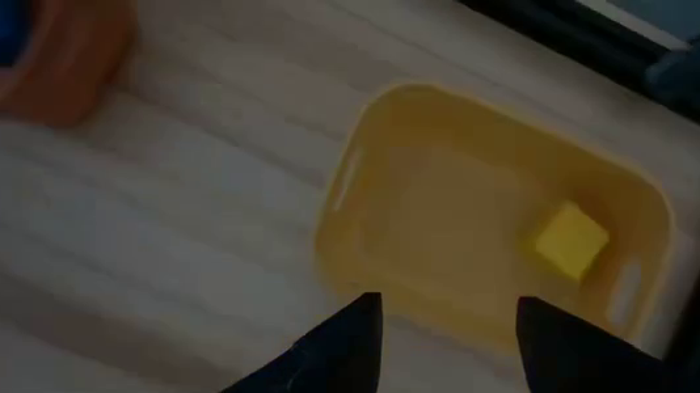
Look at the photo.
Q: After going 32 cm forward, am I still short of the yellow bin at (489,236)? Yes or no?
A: no
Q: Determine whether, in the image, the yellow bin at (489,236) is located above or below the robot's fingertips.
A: The yellow bin at (489,236) appears above the robot's fingertips in the image.
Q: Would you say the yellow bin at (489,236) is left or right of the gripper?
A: It's right for the yellow bin at (489,236).
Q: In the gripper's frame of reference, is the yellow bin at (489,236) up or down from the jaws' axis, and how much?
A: Shift 3.1 cm down.
